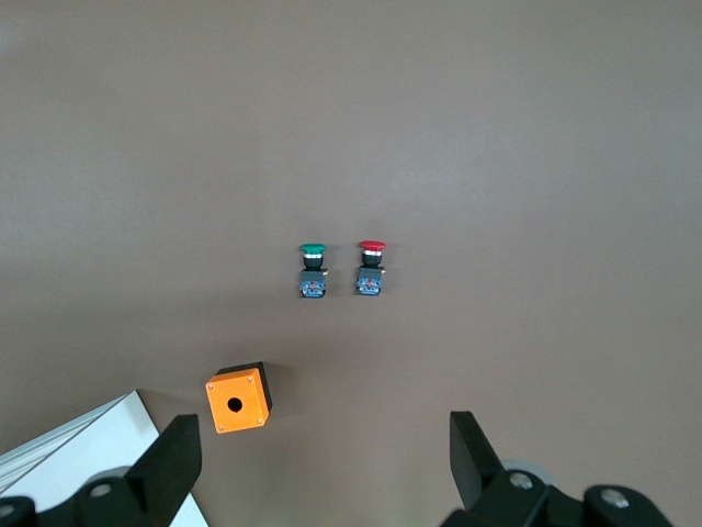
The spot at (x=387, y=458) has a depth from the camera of 69 cm.
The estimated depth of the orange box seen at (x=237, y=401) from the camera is 63 cm.
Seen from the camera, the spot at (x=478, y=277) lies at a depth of 65 cm.
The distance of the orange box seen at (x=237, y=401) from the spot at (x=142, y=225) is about 31 cm.
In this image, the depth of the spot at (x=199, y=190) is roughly 65 cm.
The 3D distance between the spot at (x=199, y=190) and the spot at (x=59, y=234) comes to 23 cm.
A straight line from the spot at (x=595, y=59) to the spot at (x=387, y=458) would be 69 cm long.
